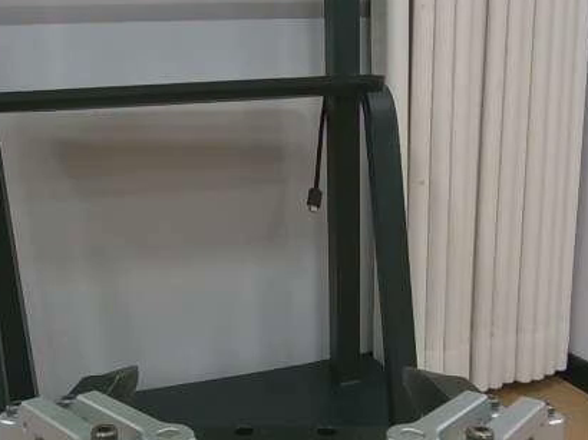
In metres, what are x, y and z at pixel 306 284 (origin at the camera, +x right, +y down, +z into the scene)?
(0.021, 0.124, 1.065)

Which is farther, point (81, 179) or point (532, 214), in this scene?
point (532, 214)

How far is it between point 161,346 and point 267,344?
0.203 meters

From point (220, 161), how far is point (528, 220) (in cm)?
54.7

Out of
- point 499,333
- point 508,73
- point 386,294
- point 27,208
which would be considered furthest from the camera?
point 499,333

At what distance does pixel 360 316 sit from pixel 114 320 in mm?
437

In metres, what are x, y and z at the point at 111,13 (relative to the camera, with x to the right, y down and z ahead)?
(-0.281, -0.317, 0.855)

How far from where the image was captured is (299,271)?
1.054 metres

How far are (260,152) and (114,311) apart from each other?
376mm

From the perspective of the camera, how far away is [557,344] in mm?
1099

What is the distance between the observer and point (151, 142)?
2.995ft

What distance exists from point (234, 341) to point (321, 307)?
0.182 m

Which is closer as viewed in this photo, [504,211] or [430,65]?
[430,65]

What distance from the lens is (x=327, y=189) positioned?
921 millimetres

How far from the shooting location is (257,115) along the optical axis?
968 mm

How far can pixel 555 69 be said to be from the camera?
38.61 inches

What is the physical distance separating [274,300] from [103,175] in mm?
384

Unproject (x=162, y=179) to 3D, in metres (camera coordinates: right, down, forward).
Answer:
(-0.221, -0.067, 0.932)

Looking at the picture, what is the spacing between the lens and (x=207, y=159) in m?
0.953

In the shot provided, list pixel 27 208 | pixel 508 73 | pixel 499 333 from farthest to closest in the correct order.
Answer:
pixel 499 333 > pixel 508 73 > pixel 27 208

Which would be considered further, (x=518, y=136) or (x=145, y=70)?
(x=518, y=136)

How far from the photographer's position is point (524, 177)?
999 mm

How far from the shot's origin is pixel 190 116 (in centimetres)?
92.8
